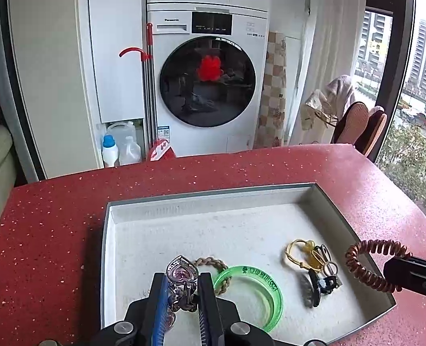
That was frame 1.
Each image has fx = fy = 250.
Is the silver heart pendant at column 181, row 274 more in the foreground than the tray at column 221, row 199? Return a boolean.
true
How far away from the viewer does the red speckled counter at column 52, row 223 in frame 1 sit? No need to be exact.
29 cm
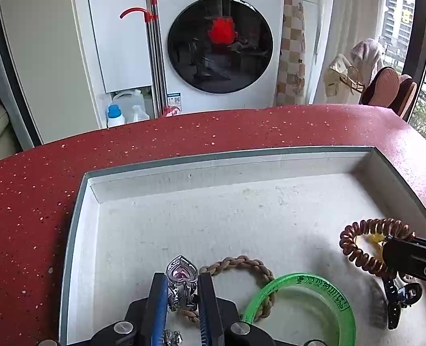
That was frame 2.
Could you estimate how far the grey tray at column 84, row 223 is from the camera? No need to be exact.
16 cm
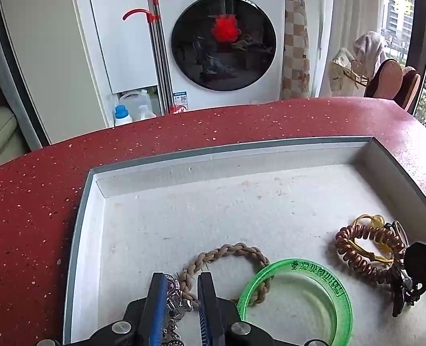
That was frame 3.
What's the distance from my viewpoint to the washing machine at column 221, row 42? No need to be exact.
104 cm
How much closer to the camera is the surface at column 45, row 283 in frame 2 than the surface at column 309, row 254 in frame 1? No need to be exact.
13 cm
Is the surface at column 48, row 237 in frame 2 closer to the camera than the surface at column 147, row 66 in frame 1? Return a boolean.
true
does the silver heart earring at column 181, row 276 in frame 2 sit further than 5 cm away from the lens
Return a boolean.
true
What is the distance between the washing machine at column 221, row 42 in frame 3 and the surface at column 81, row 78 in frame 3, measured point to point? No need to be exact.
63 cm
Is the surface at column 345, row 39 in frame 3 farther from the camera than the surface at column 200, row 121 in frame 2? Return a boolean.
true
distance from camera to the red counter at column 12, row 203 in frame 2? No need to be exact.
20 cm
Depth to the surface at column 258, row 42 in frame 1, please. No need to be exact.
116 cm
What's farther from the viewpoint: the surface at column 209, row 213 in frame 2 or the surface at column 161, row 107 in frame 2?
the surface at column 161, row 107 in frame 2
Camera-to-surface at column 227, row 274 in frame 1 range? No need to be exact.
23 cm
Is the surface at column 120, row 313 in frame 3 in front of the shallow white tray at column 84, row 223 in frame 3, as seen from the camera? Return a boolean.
true
